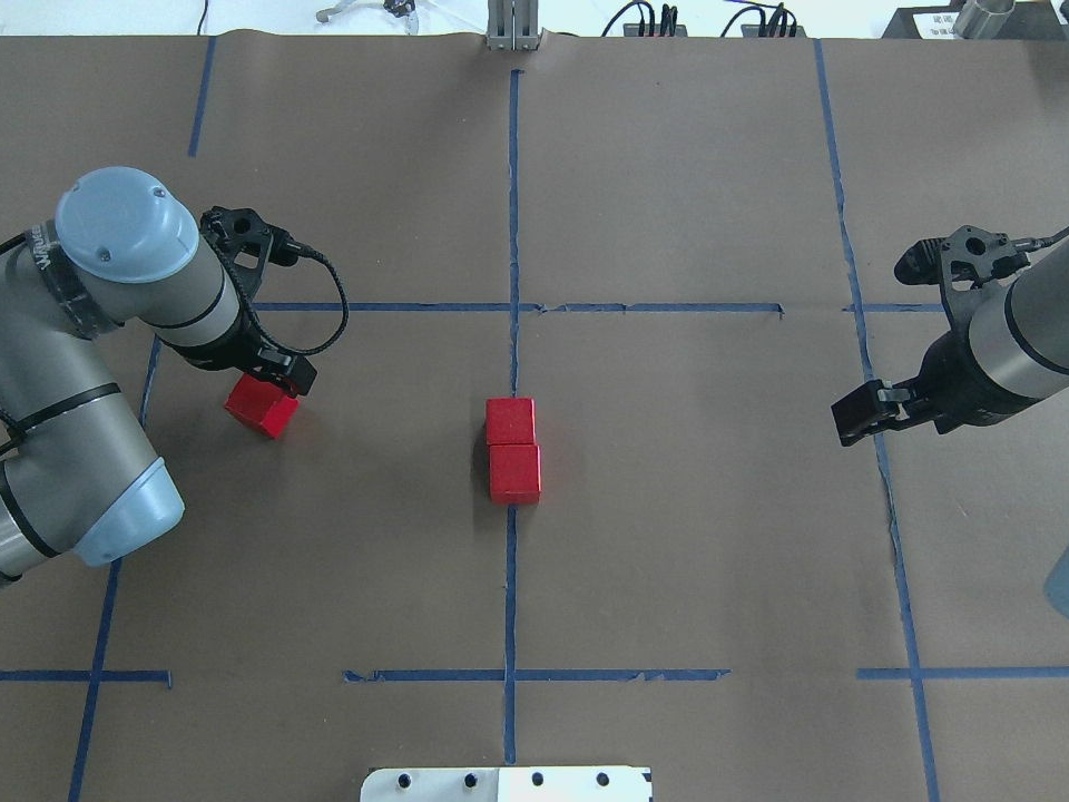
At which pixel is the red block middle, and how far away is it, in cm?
(509, 419), 79.4 cm
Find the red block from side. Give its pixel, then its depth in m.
(515, 469), 0.779 m
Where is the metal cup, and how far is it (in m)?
(977, 19), 1.078 m
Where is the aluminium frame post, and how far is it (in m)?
(512, 25), 0.992 m
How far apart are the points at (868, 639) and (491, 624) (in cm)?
37.2
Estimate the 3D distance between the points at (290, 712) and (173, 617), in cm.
15.2
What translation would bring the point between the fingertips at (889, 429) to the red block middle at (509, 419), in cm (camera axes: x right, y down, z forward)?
-34.0, -0.6, 10.3
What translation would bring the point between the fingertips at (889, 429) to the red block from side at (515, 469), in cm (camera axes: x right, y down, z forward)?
-33.4, 4.3, 8.8
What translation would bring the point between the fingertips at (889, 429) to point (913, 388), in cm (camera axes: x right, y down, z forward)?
-2.8, -3.5, -10.2
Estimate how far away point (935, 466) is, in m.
0.829
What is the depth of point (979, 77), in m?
1.023
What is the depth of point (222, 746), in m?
0.732
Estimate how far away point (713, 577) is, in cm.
78.9
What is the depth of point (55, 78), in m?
1.013
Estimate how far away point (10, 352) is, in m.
0.505
